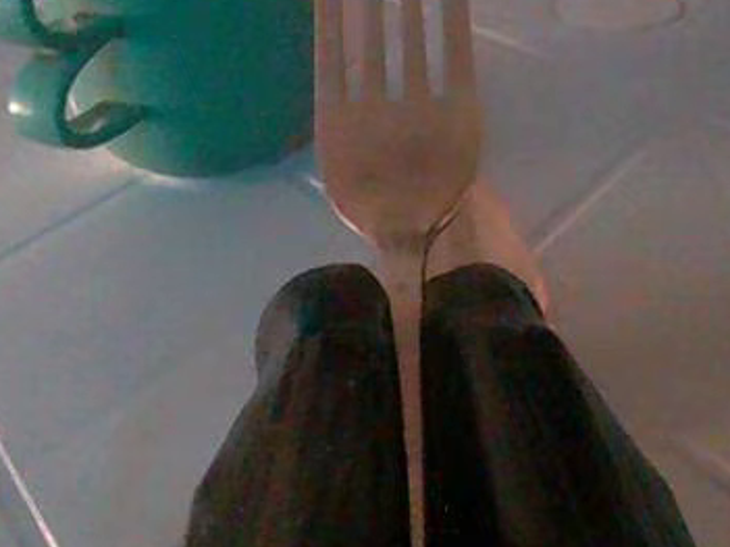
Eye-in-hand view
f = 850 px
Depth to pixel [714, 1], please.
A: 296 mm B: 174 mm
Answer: A
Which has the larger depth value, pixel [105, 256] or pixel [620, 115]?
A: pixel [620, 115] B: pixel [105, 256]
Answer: A
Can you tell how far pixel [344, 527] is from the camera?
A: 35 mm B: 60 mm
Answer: B
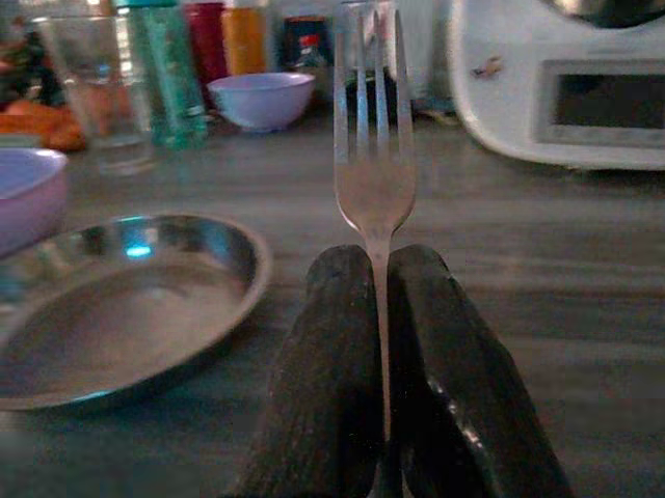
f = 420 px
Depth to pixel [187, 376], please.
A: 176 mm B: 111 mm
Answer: A
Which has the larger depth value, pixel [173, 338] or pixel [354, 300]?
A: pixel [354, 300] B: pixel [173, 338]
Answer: B
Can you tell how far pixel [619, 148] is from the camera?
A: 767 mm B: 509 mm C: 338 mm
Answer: C
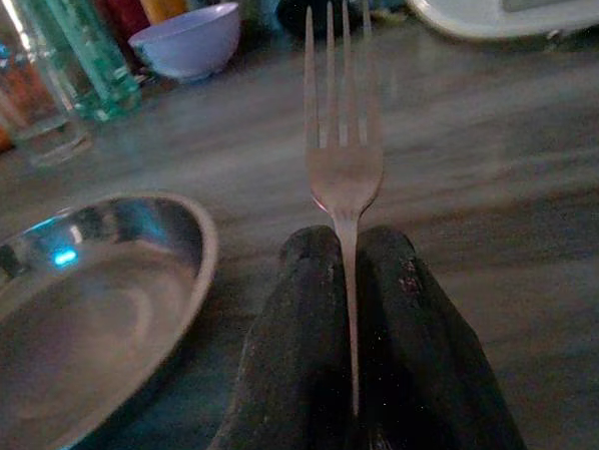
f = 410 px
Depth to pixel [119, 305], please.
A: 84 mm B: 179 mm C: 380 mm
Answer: B
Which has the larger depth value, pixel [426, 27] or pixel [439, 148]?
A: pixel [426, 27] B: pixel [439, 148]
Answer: A
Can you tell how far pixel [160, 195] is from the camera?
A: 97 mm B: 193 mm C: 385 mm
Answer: B
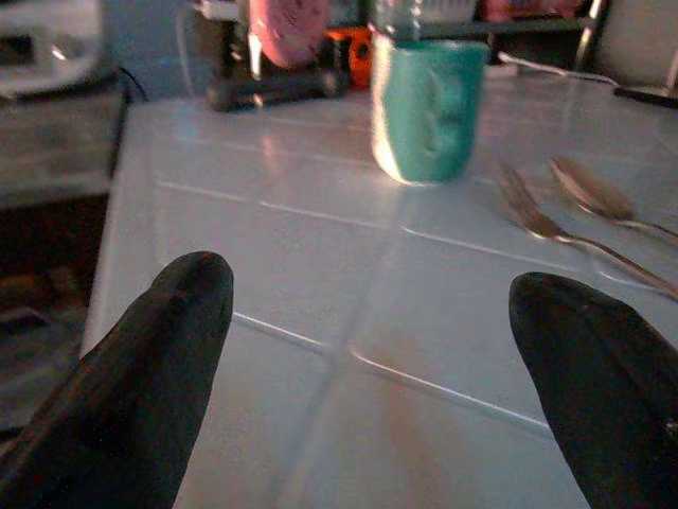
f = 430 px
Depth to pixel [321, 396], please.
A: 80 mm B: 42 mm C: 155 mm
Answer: C
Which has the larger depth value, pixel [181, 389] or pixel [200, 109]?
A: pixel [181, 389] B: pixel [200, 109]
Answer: B
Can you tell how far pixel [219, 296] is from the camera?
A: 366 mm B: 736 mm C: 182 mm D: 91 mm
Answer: D
